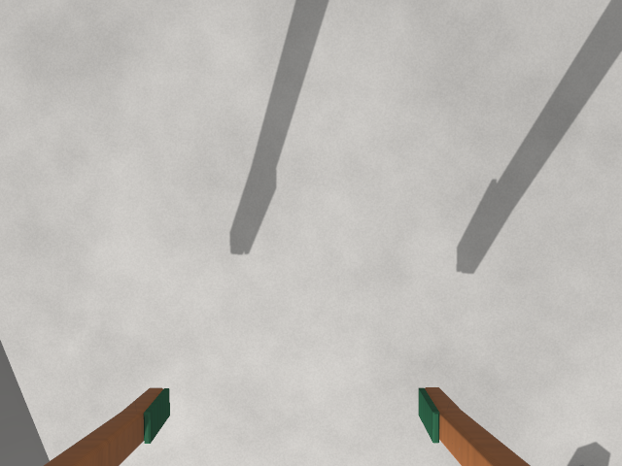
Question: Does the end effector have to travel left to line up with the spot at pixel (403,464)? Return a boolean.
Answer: False

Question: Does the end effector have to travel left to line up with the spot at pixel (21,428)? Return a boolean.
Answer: True

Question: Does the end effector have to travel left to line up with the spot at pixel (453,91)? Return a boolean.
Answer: False

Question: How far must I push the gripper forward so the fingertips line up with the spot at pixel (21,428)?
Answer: 4.2 cm

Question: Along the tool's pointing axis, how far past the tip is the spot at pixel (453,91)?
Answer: 2.8 cm

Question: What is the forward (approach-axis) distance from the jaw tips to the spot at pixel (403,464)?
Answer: 3.0 cm

